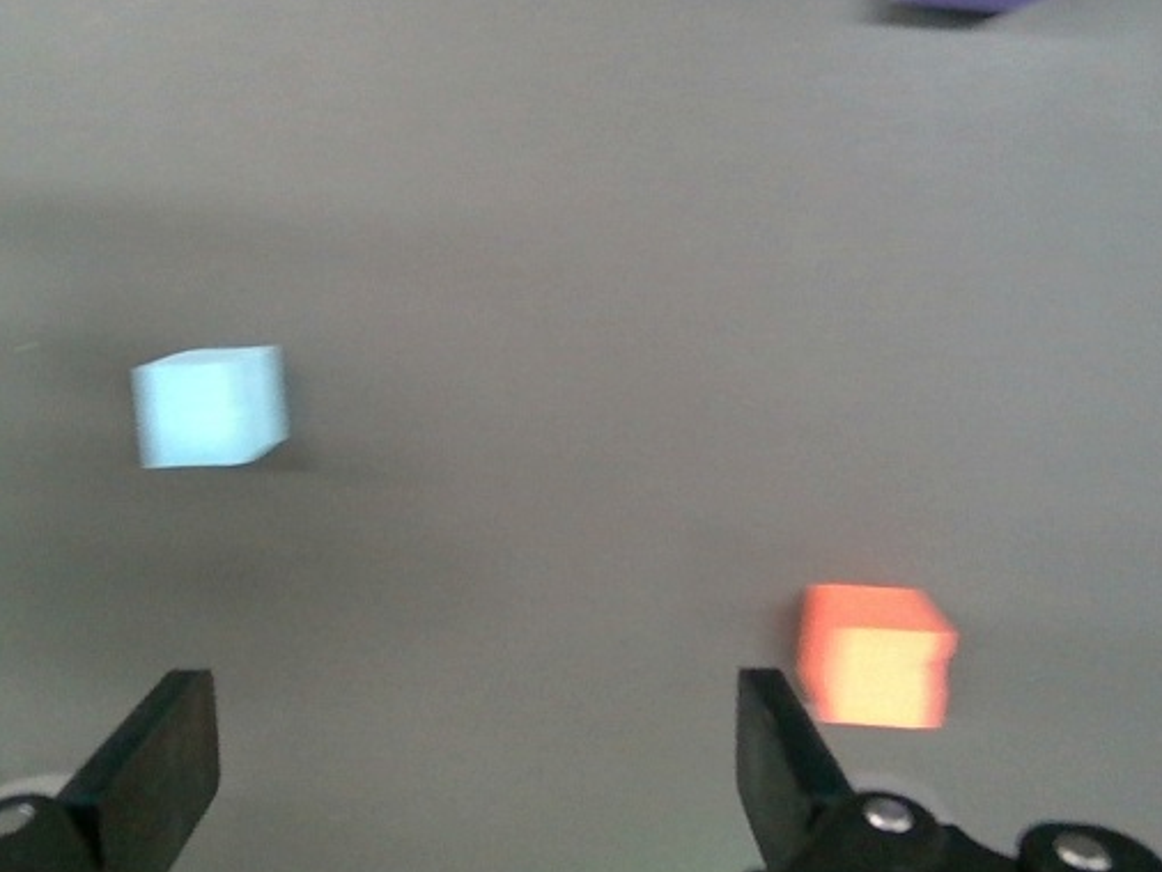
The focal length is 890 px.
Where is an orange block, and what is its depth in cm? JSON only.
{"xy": [876, 645], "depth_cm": 52.3}
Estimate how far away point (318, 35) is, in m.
0.528
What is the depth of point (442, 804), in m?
0.624
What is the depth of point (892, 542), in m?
0.564
